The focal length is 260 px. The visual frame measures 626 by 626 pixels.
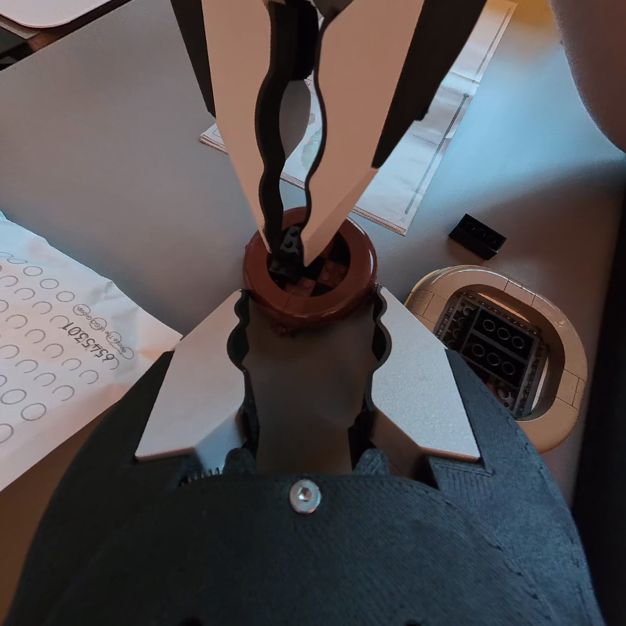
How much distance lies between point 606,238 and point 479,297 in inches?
5.60

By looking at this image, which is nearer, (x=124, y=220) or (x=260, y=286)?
(x=260, y=286)

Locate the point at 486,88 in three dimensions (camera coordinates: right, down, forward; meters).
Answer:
(0.169, -0.219, 0.256)

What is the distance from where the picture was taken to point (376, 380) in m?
0.079

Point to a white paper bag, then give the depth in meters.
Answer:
(51,338), 0.106 meters

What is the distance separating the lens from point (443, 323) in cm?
14.9

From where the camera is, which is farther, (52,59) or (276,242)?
(52,59)

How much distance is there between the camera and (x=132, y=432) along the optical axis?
6.5cm

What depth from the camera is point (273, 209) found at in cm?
12.6

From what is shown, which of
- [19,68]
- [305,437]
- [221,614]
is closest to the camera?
[221,614]

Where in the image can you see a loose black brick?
[477,237]

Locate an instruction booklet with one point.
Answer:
(423, 162)

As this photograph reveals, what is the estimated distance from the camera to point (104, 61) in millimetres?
233

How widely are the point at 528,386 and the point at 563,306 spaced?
0.261 feet

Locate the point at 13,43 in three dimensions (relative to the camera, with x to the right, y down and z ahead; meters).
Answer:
(-0.265, -0.239, 0.233)

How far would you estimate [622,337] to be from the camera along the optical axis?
15.9 cm

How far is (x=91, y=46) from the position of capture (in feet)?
0.783

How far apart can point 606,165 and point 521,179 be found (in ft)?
0.286

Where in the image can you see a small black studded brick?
[290,238]

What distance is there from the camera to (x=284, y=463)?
0.134m

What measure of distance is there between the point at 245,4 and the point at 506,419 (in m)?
0.137

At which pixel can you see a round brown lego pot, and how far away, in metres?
(363, 268), 0.145 metres
